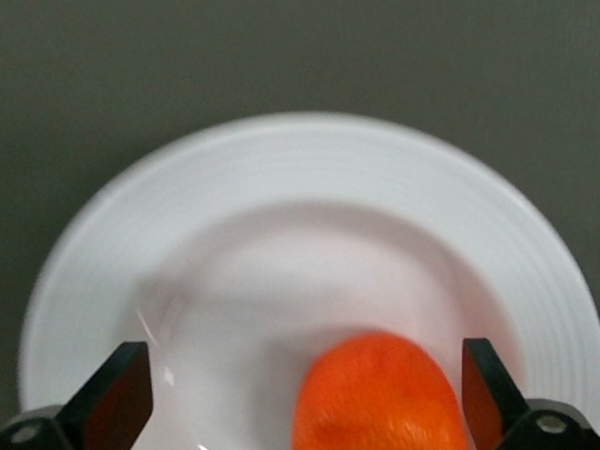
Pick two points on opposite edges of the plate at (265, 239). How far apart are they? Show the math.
True size: about 20.6 cm
Opposite edges: (19, 361), (563, 245)
Size in pixels = sqrt((563 - 19)^2 + (361 - 245)^2) = 556 px
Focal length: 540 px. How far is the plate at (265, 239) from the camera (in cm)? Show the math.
Depth = focal length * true size / size in pixels = 540 * 20.6 / 556 = 20.0 cm
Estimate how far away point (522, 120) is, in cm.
21.5
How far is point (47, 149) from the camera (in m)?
0.221
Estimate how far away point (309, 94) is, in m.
0.215
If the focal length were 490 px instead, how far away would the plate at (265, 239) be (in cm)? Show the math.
Depth = focal length * true size / size in pixels = 490 * 20.6 / 556 = 18.2 cm
